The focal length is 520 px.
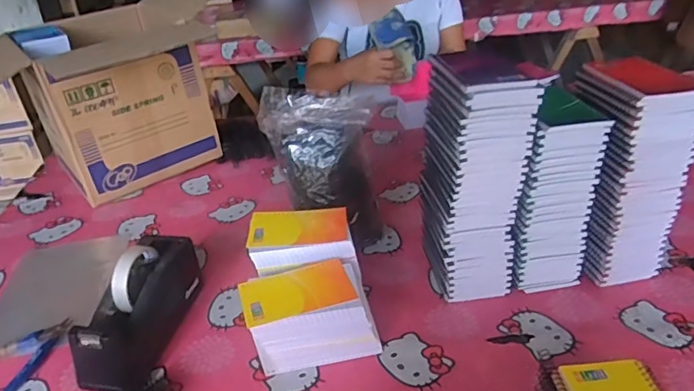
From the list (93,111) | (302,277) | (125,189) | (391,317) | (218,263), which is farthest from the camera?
(125,189)

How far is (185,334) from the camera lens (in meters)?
0.70

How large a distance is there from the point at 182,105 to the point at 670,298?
908mm

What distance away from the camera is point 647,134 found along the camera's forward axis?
605mm

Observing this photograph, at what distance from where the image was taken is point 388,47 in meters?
1.15

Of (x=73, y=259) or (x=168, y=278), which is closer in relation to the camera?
(x=168, y=278)

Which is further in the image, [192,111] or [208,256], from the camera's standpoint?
[192,111]

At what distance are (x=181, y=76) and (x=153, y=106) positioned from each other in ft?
0.27

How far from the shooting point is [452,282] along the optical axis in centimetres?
70.7

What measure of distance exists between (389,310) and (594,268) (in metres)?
0.30

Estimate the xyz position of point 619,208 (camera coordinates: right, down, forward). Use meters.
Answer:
(0.354, 0.017, 0.673)

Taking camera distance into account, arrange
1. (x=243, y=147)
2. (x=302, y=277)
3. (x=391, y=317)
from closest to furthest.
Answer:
1. (x=302, y=277)
2. (x=391, y=317)
3. (x=243, y=147)

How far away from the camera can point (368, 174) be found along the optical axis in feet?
2.67

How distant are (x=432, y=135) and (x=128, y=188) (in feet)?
2.17

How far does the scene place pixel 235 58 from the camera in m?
2.24

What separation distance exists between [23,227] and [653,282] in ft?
3.52

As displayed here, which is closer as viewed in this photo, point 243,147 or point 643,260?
point 643,260

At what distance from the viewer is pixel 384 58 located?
113.9cm

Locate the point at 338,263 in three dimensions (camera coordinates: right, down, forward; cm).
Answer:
(-1.1, 8.6, 65.8)

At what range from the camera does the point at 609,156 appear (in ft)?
2.10

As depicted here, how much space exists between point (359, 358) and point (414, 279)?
0.17m

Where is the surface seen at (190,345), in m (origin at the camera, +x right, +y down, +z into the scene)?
(-0.205, 0.196, 0.677)

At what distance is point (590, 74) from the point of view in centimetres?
67.5
